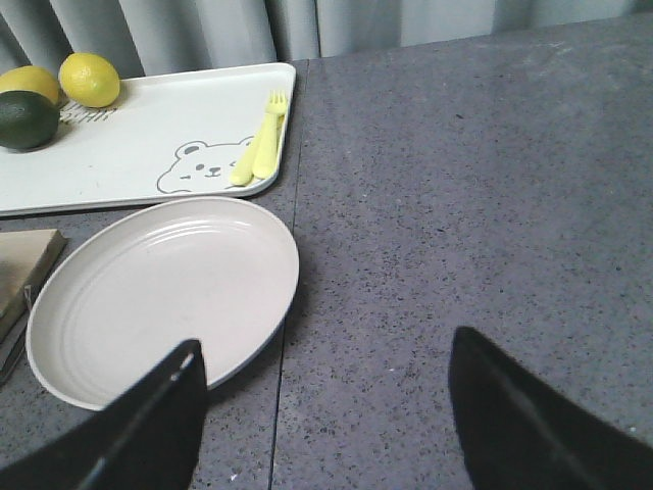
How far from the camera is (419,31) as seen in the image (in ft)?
2.243

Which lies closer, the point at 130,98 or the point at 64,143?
the point at 64,143

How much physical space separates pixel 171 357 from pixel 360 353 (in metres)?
0.244

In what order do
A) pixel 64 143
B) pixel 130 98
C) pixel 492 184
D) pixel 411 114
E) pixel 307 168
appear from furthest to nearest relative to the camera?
pixel 130 98
pixel 64 143
pixel 411 114
pixel 307 168
pixel 492 184

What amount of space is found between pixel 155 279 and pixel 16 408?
12.7 centimetres

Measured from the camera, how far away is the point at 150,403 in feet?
0.276

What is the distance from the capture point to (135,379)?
34.2 cm

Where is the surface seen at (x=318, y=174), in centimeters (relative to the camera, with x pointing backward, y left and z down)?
(-48.8, 0.4, -5.8)

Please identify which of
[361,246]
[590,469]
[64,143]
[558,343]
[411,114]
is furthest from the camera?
[64,143]

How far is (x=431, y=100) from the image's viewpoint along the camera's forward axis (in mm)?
561

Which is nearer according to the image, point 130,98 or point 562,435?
point 562,435

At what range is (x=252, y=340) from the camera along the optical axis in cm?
34.5

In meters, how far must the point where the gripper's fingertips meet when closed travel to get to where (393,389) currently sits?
0.208

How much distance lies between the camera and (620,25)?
63.0 centimetres

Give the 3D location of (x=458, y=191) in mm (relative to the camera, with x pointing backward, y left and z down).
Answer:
(-440, -118, -37)

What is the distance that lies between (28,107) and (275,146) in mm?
290

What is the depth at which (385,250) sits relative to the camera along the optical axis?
400 millimetres

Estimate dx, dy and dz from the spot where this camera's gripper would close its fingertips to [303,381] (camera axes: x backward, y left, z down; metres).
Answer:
(-0.207, 0.016, 0.063)

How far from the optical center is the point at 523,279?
359mm

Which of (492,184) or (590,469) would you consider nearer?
(590,469)

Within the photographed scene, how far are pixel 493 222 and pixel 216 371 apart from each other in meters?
0.241

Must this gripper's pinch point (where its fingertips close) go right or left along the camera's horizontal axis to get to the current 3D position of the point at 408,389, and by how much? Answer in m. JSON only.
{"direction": "right", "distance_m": 0.049}

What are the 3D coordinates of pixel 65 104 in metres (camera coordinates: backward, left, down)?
(-0.675, 0.343, -0.171)

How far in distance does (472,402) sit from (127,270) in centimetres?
37.6

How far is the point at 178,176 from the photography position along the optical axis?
20.26 inches

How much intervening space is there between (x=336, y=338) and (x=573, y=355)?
149 millimetres

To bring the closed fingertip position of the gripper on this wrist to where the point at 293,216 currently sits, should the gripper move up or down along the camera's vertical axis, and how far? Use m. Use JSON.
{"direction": "up", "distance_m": 0.046}
